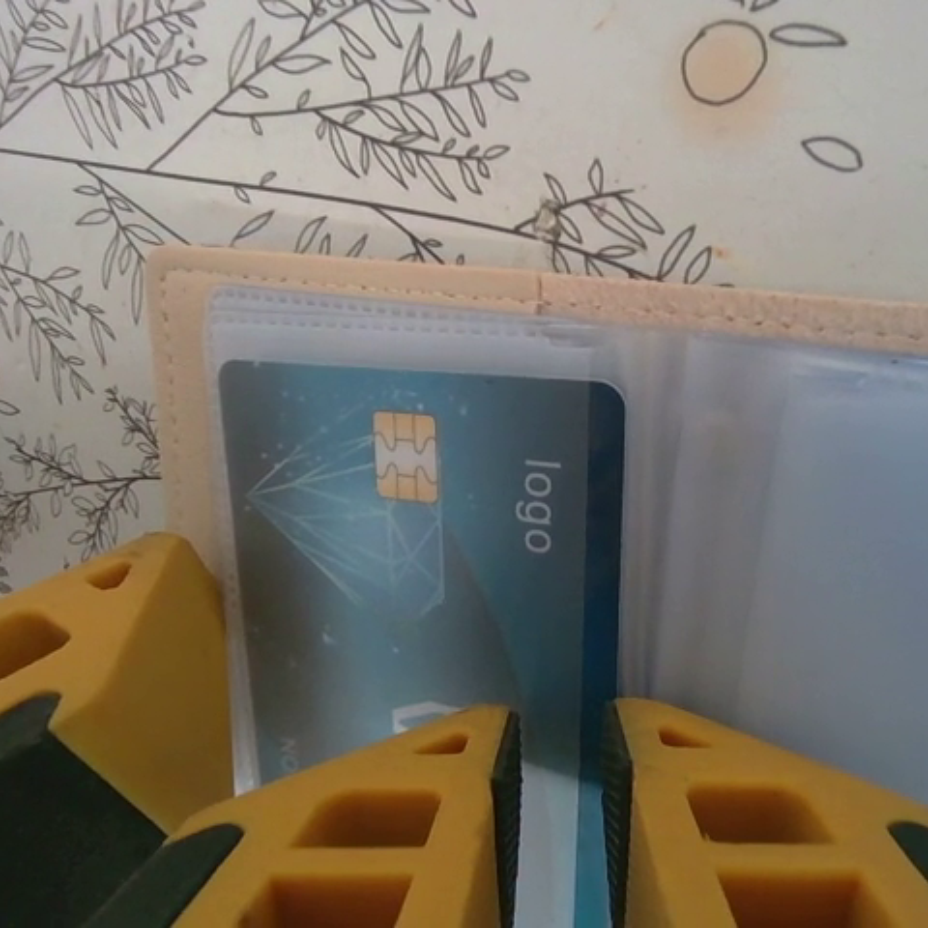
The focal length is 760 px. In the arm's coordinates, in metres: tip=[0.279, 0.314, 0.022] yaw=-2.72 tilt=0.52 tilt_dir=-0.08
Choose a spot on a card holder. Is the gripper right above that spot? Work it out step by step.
Card holder: pixel (374, 287)
Where the gripper would land: (570, 731)
Error right in the image ~ -0.027 m
Error up in the image ~ 0.054 m
Image right, in the arm's axes = (cos(yaw), sin(yaw)) = (cos(-2.72), sin(-2.72)) = (-0.912, -0.409)
Image up, in the arm's axes = (-sin(yaw), cos(yaw)) = (0.409, -0.912)
Move = error right * image right + error up * image up = -0.027 * (-0.912, -0.409) + 0.054 * (0.409, -0.912) = (0.047, -0.038) m
Goal = tip + move = (0.279, 0.314) + (0.047, -0.038) = (0.326, 0.276) m
Length of the move = sqrt(0.047**2 + (-0.038)**2) = 0.060 m
Lined up (within 0.02 m)? 0.060 >= 0.02, so no
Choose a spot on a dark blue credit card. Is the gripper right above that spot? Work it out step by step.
Dark blue credit card: pixel (422, 561)
Where the gripper would land: (570, 731)
Error right in the image ~ -0.018 m
Error up in the image ~ 0.020 m
Image right, in the arm's axes = (cos(yaw), sin(yaw)) = (cos(-2.72), sin(-2.72)) = (-0.912, -0.409)
Image up, in the arm's axes = (-sin(yaw), cos(yaw)) = (0.409, -0.912)
Move = error right * image right + error up * image up = -0.018 * (-0.912, -0.409) + 0.020 * (0.409, -0.912) = (0.025, -0.011) m
Goal = tip + move = (0.279, 0.314) + (0.025, -0.011) = (0.304, 0.303) m
Length of the move = sqrt(0.025**2 + (-0.011)**2) = 0.027 m
Lined up (within 0.02 m)? 0.027 >= 0.02, so no
